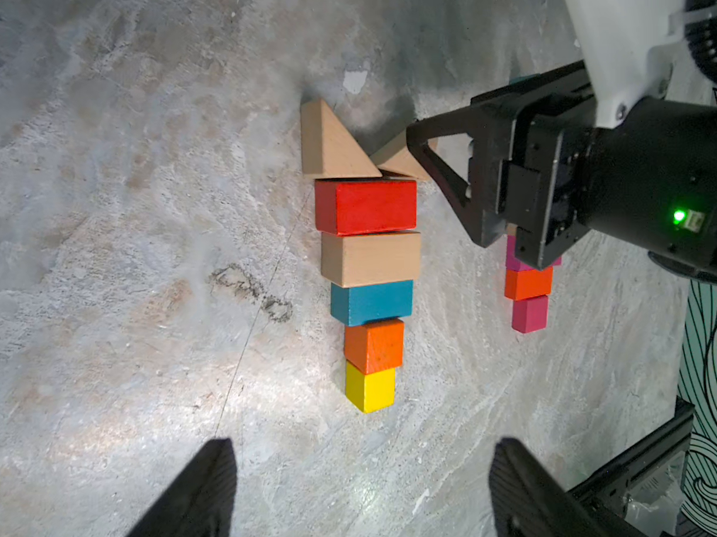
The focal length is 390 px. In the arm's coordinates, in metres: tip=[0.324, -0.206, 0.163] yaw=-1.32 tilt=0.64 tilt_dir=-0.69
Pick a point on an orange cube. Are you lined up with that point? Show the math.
Orange cube: at (374, 345)
Going straight down, the gripper lands at: (222, 300)
Error right in the image: about 0.087 m
Error up in the image: about -0.034 m
Image right, in the arm's axes = (cos(yaw), sin(yaw)) = (cos(-1.32), sin(-1.32)) = (0.248, -0.969)
Image up, in the arm's axes = (-sin(yaw), cos(yaw)) = (0.969, 0.248)
Move = error right * image right + error up * image up = 0.087 * (0.248, -0.969) + (-0.034) * (0.969, 0.248) = (-0.011, -0.093) m
Goal = tip + move = (0.324, -0.206) + (-0.011, -0.093) = (0.313, -0.299) m
Length of the move = sqrt((-0.011)^2 + (-0.093)^2) = 0.094 m
Lined up (within 0.02 m)? 0.094 >= 0.02, so no
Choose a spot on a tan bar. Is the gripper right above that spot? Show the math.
Tan bar: at (371, 260)
Going straight down, the gripper lands at: (222, 300)
Error right in the image: about 0.084 m
Error up in the image: about 0.018 m
Image right, in the arm's axes = (cos(yaw), sin(yaw)) = (cos(-1.32), sin(-1.32)) = (0.248, -0.969)
Image up, in the arm's axes = (-sin(yaw), cos(yaw)) = (0.969, 0.248)
Move = error right * image right + error up * image up = 0.084 * (0.248, -0.969) + 0.018 * (0.969, 0.248) = (0.038, -0.077) m
Goal = tip + move = (0.324, -0.206) + (0.038, -0.077) = (0.362, -0.283) m
Length of the move = sqrt(0.038^2 + (-0.077)^2) = 0.086 m
Lined up (within 0.02 m)? 0.086 >= 0.02, so no
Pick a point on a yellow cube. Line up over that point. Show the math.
Yellow cube: at (371, 389)
Going straight down, the gripper lands at: (222, 300)
Error right in the image: about 0.087 m
Error up in the image: about -0.064 m
Image right, in the arm's axes = (cos(yaw), sin(yaw)) = (cos(-1.32), sin(-1.32)) = (0.248, -0.969)
Image up, in the arm's axes = (-sin(yaw), cos(yaw)) = (0.969, 0.248)
Move = error right * image right + error up * image up = 0.087 * (0.248, -0.969) + (-0.064) * (0.969, 0.248) = (-0.040, -0.100) m
Goal = tip + move = (0.324, -0.206) + (-0.040, -0.100) = (0.284, -0.306) m
Length of the move = sqrt((-0.040)^2 + (-0.100)^2) = 0.108 m
Lined up to begin with (within 0.02 m)? 0.108 >= 0.02, so no
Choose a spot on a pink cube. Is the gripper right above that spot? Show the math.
Pink cube: at (529, 313)
Going straight down, the gripper lands at: (222, 300)
Error right in the image: about 0.260 m
Error up in the image: about -0.046 m
Image right, in the arm's axes = (cos(yaw), sin(yaw)) = (cos(-1.32), sin(-1.32)) = (0.248, -0.969)
Image up, in the arm's axes = (-sin(yaw), cos(yaw)) = (0.969, 0.248)
Move = error right * image right + error up * image up = 0.260 * (0.248, -0.969) + (-0.046) * (0.969, 0.248) = (0.020, -0.263) m
Goal = tip + move = (0.324, -0.206) + (0.020, -0.263) = (0.344, -0.469) m
Length of the move = sqrt(0.020^2 + (-0.263)^2) = 0.264 m
Lined up (within 0.02 m)? 0.264 >= 0.02, so no
